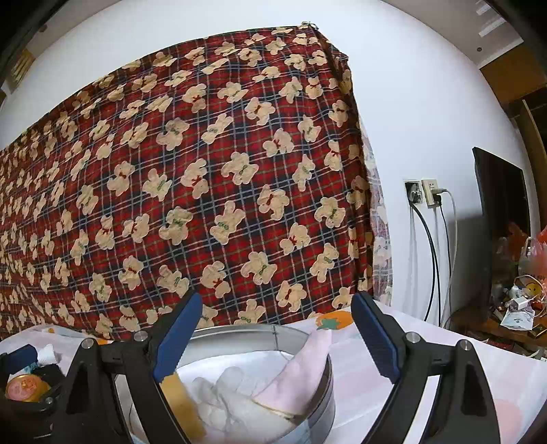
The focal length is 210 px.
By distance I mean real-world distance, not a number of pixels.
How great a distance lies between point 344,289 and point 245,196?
313 millimetres

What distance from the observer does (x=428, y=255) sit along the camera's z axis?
1.759ft

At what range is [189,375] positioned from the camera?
263 mm

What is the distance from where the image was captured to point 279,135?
0.428 metres

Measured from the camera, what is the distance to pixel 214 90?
40.3 centimetres

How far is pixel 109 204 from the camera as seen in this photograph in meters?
0.356

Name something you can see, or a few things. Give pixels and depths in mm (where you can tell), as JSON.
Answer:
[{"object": "tin", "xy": [239, 332], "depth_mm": 333}, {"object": "dark monitor", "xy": [495, 232]}]

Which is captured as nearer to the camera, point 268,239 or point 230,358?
point 230,358

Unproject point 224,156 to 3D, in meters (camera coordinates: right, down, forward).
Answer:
(-0.106, -0.163, 0.405)

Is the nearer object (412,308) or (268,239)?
(268,239)

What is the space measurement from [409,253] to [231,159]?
0.541m

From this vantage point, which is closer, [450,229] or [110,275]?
[110,275]

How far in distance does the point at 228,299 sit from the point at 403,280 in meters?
0.482

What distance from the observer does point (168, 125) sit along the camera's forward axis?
14.85 inches

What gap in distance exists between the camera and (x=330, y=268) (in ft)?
1.548

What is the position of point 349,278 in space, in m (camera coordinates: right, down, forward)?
(0.177, 0.102, 0.474)

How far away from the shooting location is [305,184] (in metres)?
0.465

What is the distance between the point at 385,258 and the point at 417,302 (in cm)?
25.7
